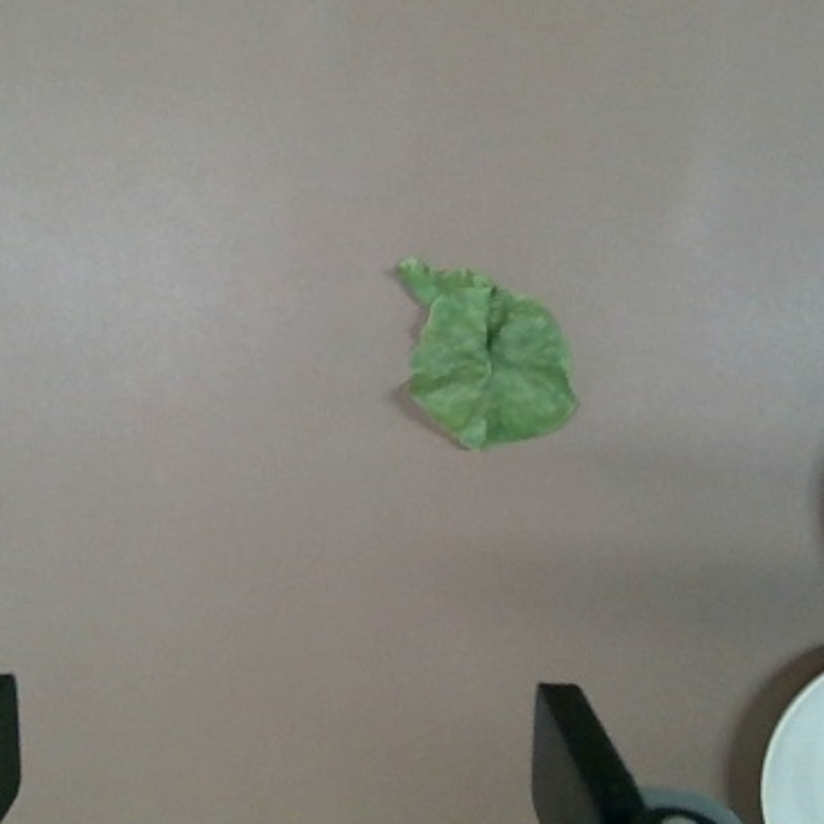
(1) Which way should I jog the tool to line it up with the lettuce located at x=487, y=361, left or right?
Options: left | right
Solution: right
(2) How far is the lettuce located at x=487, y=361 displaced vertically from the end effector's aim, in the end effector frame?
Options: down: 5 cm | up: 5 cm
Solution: up: 5 cm
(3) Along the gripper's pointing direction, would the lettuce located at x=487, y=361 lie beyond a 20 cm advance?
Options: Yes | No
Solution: Yes
